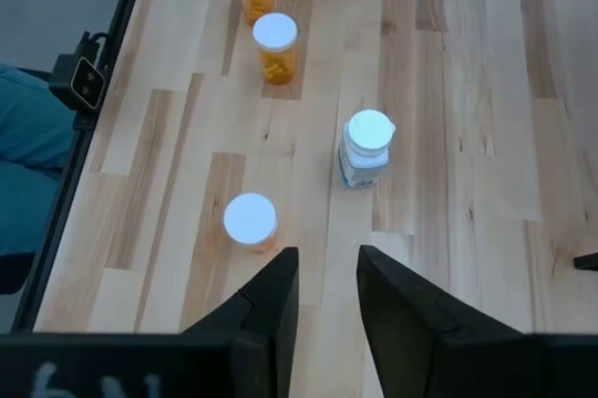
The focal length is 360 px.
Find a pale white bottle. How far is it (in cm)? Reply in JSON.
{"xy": [370, 128], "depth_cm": 31.2}
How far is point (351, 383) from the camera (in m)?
0.33
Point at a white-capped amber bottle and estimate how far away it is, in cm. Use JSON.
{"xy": [276, 27], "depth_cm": 37.1}
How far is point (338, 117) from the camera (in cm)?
41.2
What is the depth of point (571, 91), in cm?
41.6
